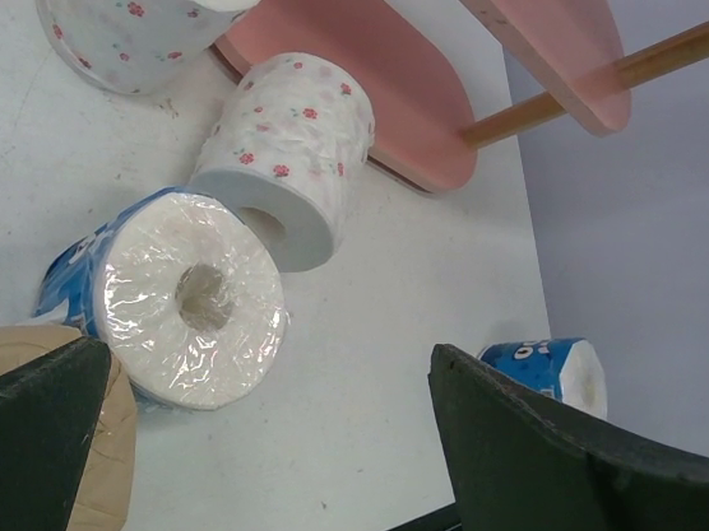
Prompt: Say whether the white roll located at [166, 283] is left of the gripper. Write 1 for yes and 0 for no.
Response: 1

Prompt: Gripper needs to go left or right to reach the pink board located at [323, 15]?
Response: Right.

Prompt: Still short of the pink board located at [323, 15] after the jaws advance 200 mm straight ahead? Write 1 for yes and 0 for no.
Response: 1

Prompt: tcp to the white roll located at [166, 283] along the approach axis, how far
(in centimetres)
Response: 8.7 cm.

